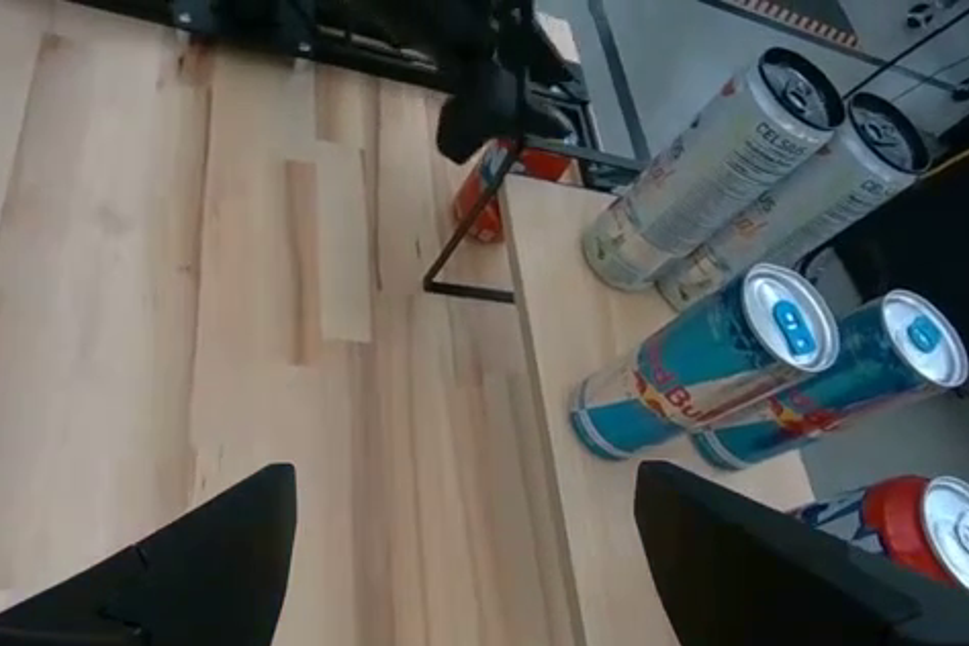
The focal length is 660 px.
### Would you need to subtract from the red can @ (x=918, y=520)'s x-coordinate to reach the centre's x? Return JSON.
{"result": "yes"}

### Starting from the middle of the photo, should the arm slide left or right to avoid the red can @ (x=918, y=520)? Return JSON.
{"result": "left"}

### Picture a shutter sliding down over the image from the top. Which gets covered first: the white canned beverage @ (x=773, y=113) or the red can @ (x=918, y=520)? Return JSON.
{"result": "the white canned beverage"}

